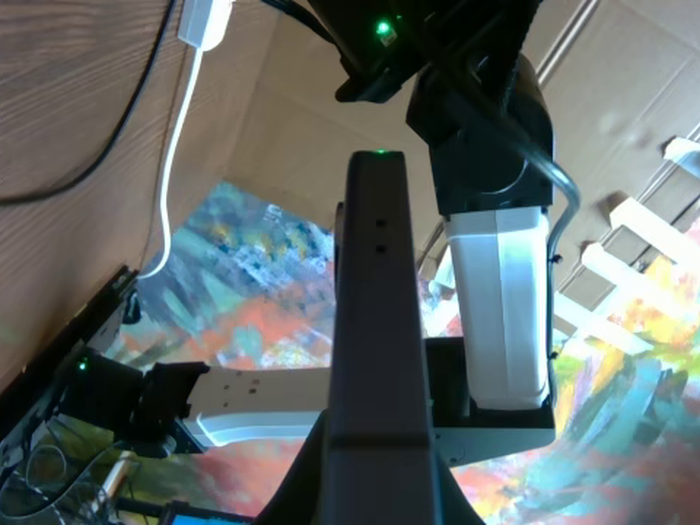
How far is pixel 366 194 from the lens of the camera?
111 millimetres

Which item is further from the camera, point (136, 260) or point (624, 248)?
point (624, 248)

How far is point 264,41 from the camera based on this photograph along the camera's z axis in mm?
761

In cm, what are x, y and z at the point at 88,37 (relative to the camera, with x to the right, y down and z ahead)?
(-16.6, -14.4, 31.0)

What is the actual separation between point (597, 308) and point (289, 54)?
83.1 cm

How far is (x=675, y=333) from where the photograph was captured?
1044 millimetres

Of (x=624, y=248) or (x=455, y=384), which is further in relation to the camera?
(x=624, y=248)

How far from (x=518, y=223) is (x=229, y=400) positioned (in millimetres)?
307

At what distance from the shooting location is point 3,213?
309mm

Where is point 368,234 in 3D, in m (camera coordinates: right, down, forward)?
(0.004, -0.006, 0.102)

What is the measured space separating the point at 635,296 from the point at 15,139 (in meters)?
1.101

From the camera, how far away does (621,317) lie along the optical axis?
1.039 m

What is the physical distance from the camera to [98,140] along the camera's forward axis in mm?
385

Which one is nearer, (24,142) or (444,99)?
(444,99)

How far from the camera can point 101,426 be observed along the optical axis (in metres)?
0.458

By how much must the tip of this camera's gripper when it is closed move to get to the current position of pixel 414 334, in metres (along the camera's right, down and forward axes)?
(0.007, -0.021, -0.012)

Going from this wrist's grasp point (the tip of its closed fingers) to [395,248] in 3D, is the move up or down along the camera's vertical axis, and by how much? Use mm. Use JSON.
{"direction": "up", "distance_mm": 37}

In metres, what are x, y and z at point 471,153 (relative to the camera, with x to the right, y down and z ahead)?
(0.055, -0.049, 0.212)

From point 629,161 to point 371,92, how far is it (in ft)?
2.639

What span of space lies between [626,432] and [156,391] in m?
1.275

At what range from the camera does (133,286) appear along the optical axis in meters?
0.586

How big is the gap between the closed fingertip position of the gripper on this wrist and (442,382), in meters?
0.303

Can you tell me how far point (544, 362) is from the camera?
12.84 inches

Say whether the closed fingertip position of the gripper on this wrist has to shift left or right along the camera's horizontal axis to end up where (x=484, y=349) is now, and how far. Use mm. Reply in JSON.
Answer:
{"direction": "right", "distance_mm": 89}

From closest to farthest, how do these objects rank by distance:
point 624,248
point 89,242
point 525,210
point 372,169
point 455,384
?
1. point 372,169
2. point 525,210
3. point 455,384
4. point 89,242
5. point 624,248

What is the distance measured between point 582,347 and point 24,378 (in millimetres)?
1083

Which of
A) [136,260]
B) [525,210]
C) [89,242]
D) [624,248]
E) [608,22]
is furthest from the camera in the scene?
[624,248]
